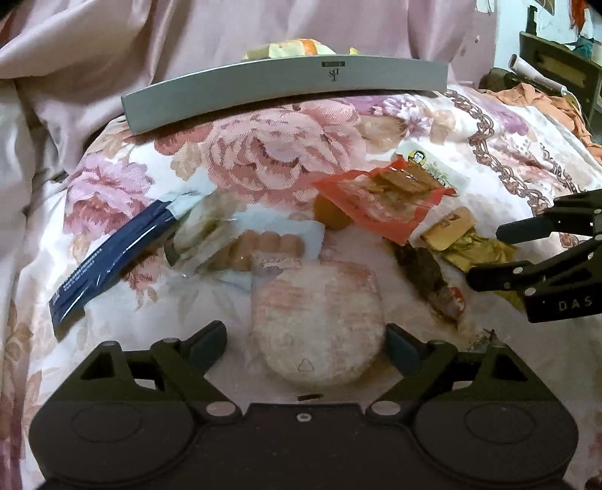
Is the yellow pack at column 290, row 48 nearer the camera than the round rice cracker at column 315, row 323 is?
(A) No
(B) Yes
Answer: A
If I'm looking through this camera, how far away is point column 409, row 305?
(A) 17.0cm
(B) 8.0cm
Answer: A
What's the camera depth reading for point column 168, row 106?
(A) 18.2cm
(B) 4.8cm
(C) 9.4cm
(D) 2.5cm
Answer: A
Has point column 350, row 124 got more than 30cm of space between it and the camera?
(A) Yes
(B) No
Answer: B
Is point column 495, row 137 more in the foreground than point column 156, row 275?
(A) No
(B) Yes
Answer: A
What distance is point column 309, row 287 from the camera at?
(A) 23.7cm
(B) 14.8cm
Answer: B
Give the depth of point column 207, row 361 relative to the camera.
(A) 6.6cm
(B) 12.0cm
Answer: B
